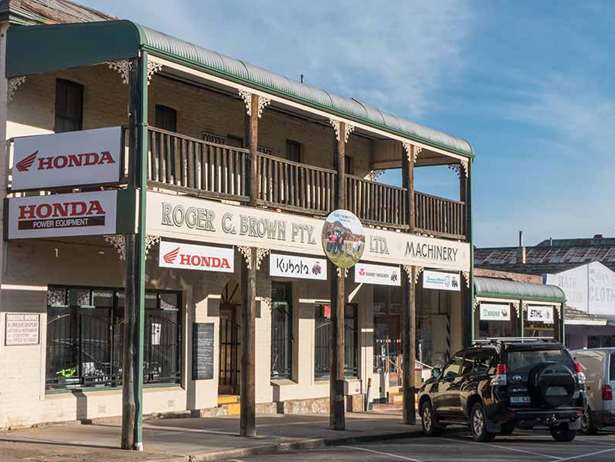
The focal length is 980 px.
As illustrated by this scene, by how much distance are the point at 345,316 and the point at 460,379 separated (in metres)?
7.88

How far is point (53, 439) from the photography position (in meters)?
15.5

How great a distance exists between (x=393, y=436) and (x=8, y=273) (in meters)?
8.00

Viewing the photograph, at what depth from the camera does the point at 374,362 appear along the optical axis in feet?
89.8

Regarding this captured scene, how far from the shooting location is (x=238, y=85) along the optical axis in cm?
1781

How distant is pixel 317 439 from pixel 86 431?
4083mm

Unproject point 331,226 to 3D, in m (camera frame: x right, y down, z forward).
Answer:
(0.47, -0.09, 19.53)

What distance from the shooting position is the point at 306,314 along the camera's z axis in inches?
960

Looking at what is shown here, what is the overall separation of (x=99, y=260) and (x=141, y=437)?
15.9ft

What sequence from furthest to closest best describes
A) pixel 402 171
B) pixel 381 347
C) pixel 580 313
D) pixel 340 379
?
1. pixel 580 313
2. pixel 381 347
3. pixel 402 171
4. pixel 340 379

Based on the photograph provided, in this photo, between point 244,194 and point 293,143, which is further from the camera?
point 293,143

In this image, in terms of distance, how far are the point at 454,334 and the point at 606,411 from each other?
34.2 ft

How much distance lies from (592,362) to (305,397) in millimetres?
7085

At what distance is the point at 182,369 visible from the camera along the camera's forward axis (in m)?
20.7

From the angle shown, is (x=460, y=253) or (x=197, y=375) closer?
(x=197, y=375)

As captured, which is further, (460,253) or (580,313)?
(580,313)

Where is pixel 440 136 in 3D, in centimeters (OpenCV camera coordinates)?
(328, -232, 2426)

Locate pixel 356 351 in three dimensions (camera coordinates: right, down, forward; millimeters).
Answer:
(1309, 3240, 26489)

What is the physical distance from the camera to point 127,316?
1510 cm

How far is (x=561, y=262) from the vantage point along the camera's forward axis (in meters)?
49.4

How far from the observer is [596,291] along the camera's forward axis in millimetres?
40764

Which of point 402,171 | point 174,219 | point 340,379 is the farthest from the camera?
point 402,171

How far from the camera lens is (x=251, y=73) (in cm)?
1803
